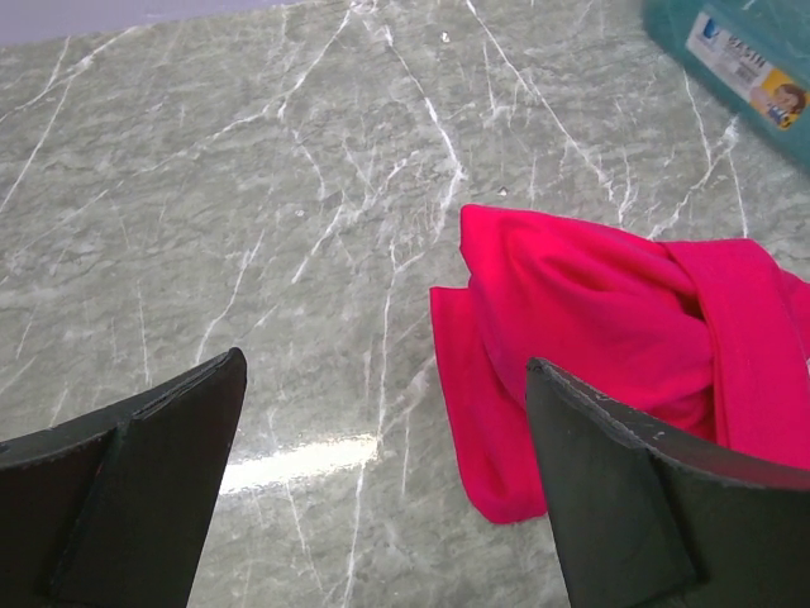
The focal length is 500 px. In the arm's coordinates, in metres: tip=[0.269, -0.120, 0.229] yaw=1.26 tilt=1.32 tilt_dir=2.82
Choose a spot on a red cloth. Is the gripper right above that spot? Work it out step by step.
Red cloth: pixel (690, 332)
Going straight down, the gripper lands at: (387, 465)
Error right in the picture ≈ 0.182 m
Error up in the picture ≈ 0.068 m
Picture right, in the arm's axes = (cos(yaw), sin(yaw)) = (cos(1.26), sin(1.26)) = (0.306, 0.952)
Picture up, in the arm's axes = (-sin(yaw), cos(yaw)) = (-0.952, 0.306)
Move = error right · picture right + error up · picture up = 0.182 · (0.306, 0.952) + 0.068 · (-0.952, 0.306) = (-0.009, 0.194) m
Goal = tip + move = (0.269, -0.120) + (-0.009, 0.194) = (0.260, 0.074) m
Length of the move = √((-0.009)² + 0.194²) = 0.194 m
Lined up (within 0.02 m)? 0.194 ≥ 0.02, so no
